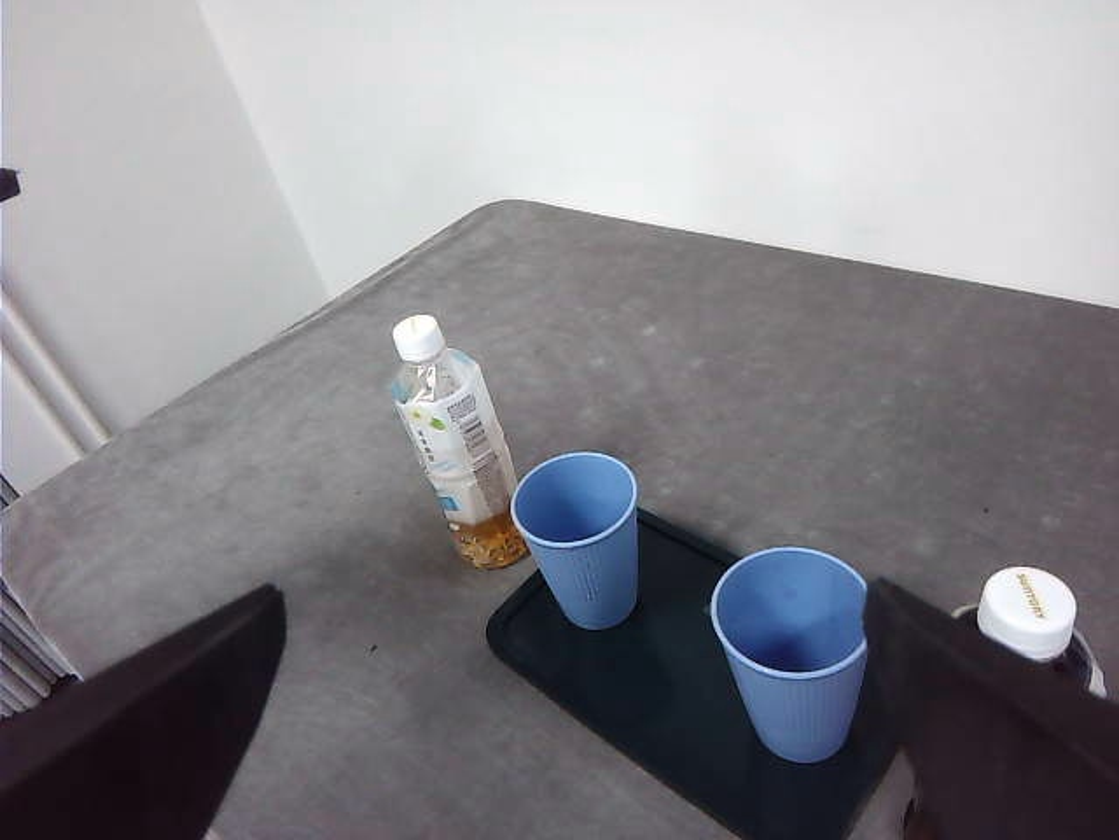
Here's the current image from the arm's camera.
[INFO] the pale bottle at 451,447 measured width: 6.2 cm
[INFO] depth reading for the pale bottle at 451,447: 53.7 cm
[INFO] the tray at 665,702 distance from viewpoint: 50.1 cm
